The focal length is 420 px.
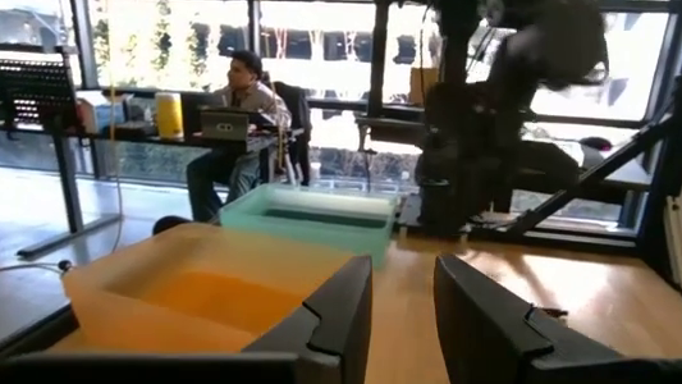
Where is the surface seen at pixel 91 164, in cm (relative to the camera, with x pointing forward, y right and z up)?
(376.3, -218.0, 23.8)

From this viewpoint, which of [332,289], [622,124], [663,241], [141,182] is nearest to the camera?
[332,289]

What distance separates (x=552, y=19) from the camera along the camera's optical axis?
342mm

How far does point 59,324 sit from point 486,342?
50.4cm

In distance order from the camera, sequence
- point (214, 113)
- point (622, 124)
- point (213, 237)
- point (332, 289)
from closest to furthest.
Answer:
1. point (332, 289)
2. point (213, 237)
3. point (214, 113)
4. point (622, 124)

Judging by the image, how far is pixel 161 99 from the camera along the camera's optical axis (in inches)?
83.64

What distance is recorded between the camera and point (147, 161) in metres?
3.661

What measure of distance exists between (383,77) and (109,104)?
1.690m

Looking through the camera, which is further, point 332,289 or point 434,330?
point 434,330

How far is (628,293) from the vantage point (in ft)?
1.822

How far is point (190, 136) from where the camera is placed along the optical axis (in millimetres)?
2118

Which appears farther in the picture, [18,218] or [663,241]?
[18,218]

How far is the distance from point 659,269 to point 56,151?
3.200m

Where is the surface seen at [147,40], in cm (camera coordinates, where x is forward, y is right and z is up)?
(346.7, -155.3, 122.1)

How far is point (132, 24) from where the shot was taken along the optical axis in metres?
3.464

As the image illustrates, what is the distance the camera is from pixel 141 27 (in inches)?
136.05

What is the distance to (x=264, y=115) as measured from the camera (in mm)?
2219

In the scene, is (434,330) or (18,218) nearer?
(434,330)

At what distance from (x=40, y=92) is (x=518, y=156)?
2527 mm

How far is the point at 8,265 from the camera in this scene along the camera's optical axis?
8.126 feet

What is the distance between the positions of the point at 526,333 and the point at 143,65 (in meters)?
3.976

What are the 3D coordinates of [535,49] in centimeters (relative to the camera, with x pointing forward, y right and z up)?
(34.8, 16.7, 12.3)

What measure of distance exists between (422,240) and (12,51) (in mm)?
2432
